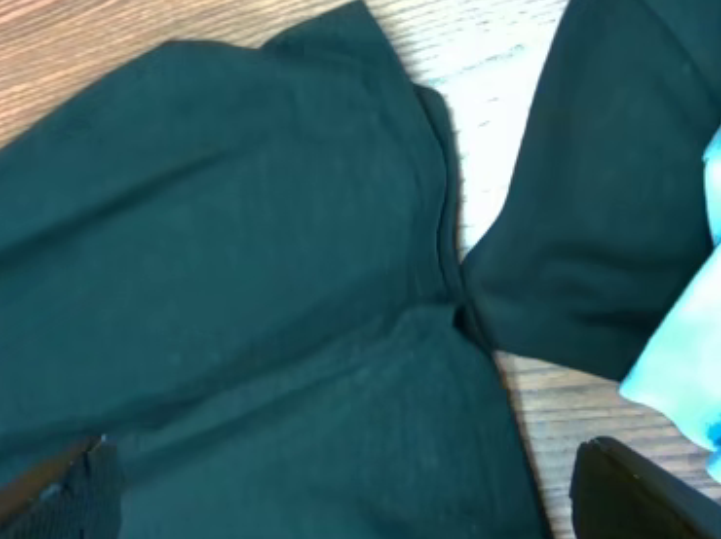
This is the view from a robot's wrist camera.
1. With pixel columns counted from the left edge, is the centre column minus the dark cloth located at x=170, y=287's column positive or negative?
Positive.
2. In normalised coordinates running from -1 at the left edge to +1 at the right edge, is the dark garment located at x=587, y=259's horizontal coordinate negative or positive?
Positive.
